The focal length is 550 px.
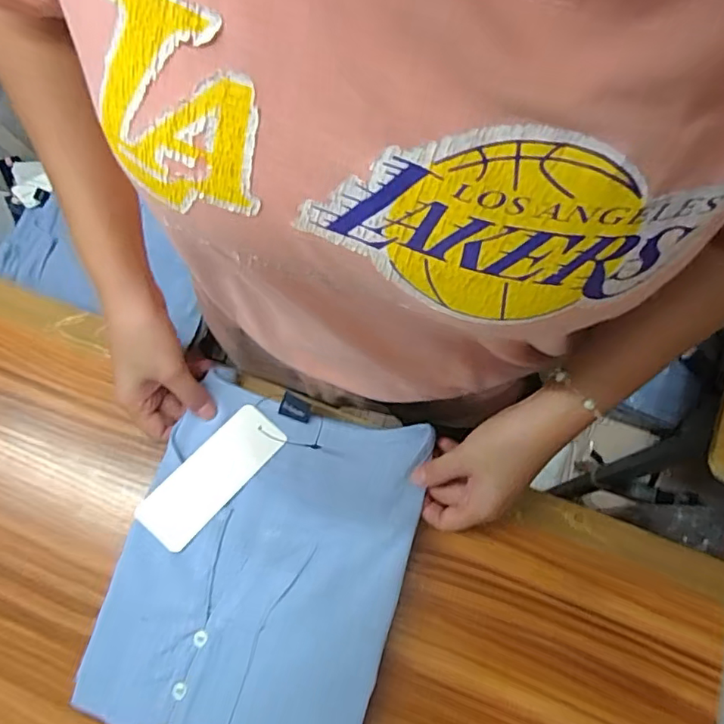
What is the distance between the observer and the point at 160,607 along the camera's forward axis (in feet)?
1.222

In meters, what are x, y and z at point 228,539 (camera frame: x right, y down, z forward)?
(-0.100, 0.133, 0.395)

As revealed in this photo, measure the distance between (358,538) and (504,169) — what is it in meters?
0.298

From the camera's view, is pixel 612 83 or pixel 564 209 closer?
pixel 612 83

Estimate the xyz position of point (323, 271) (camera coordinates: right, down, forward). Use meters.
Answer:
(-0.016, -0.037, 0.229)

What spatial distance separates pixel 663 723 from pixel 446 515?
0.218 meters

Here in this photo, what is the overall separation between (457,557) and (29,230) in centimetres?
98.3

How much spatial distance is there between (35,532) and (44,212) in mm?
793

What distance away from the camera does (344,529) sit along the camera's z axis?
15.76 inches

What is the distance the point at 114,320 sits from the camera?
0.392 meters

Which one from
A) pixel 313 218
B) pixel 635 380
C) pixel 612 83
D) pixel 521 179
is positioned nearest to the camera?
pixel 612 83

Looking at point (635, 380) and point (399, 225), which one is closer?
point (399, 225)

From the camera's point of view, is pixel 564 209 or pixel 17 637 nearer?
pixel 564 209

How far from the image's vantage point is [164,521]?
15.52 inches

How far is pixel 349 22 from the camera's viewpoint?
0.161 metres

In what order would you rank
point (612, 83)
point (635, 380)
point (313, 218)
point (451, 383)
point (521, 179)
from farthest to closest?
point (451, 383)
point (635, 380)
point (313, 218)
point (521, 179)
point (612, 83)

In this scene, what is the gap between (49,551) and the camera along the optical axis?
43.4 centimetres

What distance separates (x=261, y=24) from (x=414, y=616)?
1.374ft

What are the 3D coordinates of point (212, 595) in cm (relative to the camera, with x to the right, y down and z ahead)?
(-10.9, 17.0, 37.9)

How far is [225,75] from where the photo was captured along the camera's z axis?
17.8 centimetres

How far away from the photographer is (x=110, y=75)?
0.192 metres

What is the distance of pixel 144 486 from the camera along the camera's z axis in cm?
44.5

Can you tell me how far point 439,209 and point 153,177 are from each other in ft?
0.357
